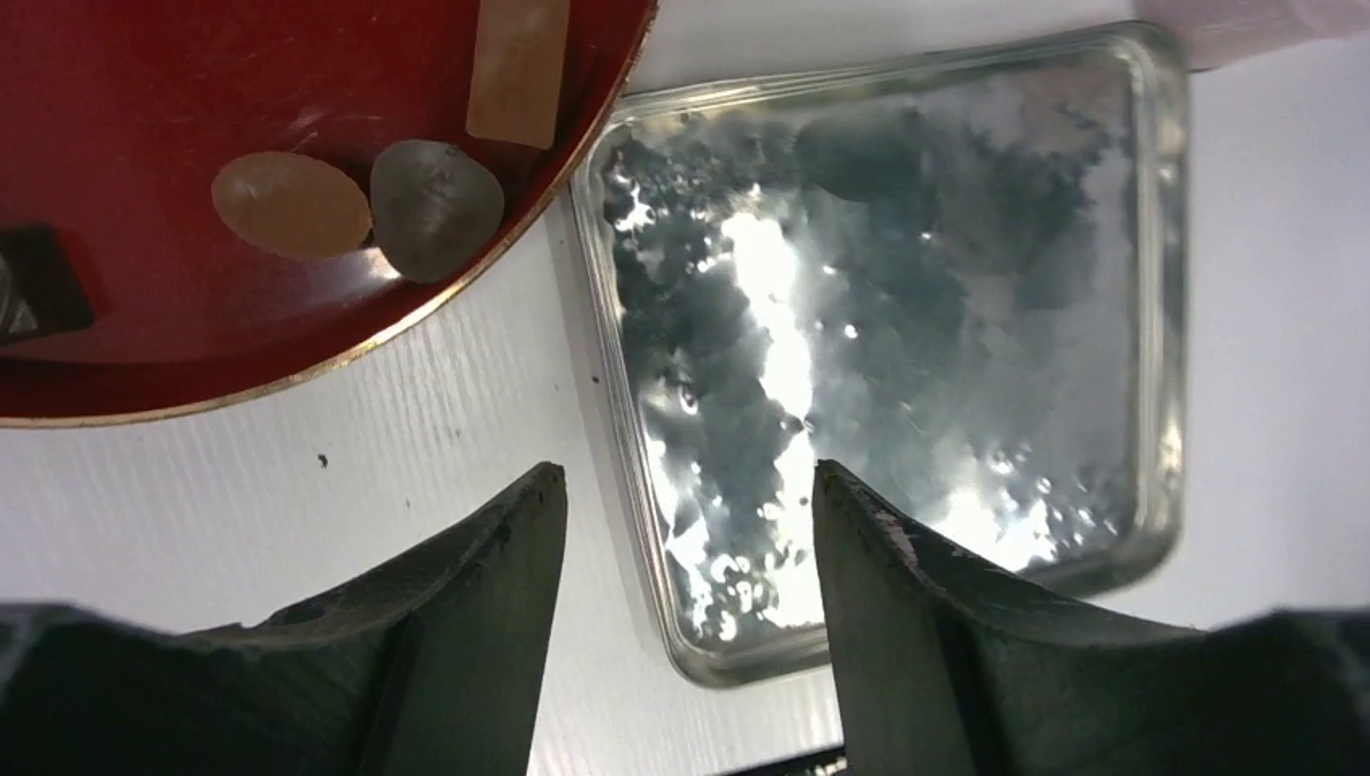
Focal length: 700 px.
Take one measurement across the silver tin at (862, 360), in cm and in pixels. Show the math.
True span ≈ 19.6 cm
Opposite edges: (613, 402), (1182, 307)
Span in the image = sqrt((1182 - 613)^2 + (402 - 307)^2) = 577 px
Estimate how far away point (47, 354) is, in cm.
18.0
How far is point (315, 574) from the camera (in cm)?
20.9
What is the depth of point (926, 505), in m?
0.238
